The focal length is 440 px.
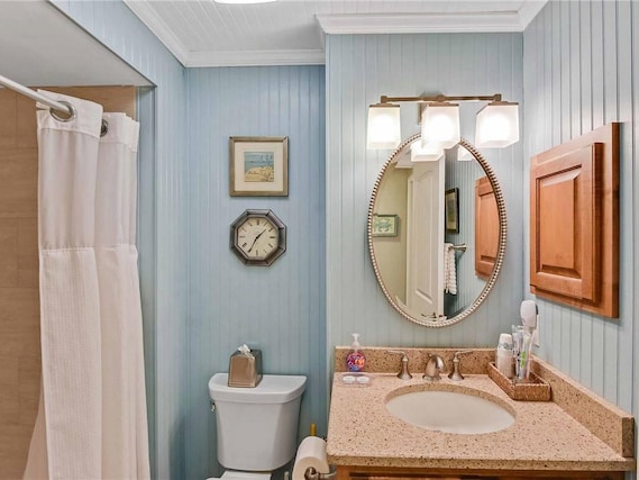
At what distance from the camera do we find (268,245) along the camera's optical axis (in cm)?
227

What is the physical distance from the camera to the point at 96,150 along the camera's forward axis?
159 centimetres

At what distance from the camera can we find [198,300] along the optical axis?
229 cm

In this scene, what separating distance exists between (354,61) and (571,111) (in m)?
0.89

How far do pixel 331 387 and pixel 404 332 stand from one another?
388mm

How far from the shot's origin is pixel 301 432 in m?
2.26

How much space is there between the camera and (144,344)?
6.45ft

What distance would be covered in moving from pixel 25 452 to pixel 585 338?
2.34 m

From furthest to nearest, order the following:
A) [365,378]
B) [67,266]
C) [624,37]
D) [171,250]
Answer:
[171,250] > [365,378] > [67,266] > [624,37]

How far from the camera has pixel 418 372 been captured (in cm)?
186

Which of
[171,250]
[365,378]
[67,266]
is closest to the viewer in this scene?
[67,266]

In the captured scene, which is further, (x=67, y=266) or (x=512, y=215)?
(x=512, y=215)

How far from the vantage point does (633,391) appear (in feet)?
3.77

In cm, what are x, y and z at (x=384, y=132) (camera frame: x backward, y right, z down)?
(-179, 26, -44)

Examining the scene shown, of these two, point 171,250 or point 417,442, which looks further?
point 171,250

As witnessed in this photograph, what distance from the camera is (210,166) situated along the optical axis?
2.29 meters

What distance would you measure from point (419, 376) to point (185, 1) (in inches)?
70.0

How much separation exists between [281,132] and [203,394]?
1.40m

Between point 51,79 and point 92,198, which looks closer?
point 92,198

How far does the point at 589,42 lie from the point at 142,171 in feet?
5.74

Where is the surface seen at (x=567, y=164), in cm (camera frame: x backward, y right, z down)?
(-144, 81, -25)

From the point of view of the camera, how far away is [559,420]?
140 cm

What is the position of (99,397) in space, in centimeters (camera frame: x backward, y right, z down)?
(-156, -76, 55)
